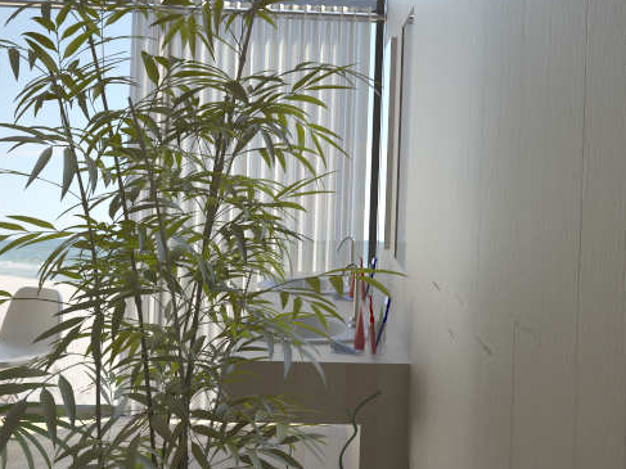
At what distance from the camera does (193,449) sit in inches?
79.6

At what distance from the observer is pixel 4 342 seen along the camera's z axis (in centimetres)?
562

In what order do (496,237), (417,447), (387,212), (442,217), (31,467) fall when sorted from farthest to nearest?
(387,212) → (417,447) → (442,217) → (31,467) → (496,237)

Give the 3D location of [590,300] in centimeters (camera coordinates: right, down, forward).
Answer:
(25, 6, 100)

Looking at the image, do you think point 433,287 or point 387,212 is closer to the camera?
point 433,287

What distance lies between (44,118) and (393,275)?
12.4m

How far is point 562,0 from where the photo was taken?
3.79 feet

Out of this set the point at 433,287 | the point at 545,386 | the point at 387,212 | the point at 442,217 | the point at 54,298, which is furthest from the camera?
the point at 54,298

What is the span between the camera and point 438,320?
2.42 m

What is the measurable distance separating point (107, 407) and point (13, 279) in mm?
14251

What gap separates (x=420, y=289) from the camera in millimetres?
2938

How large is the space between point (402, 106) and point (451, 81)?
1785 mm

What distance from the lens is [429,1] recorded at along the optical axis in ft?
9.56

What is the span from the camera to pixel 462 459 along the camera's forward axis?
6.38 feet

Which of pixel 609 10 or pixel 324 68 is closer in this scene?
pixel 609 10

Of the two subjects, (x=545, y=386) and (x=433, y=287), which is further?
(x=433, y=287)

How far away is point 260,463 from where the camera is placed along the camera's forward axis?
2028mm

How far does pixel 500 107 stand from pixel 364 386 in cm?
180

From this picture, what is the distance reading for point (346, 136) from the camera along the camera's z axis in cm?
574

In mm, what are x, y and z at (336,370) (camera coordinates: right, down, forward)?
(69, 384, 3278)

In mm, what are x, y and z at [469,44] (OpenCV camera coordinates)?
(277, -337, 1984)

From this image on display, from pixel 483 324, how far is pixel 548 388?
1.69 feet

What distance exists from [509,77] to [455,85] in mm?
708
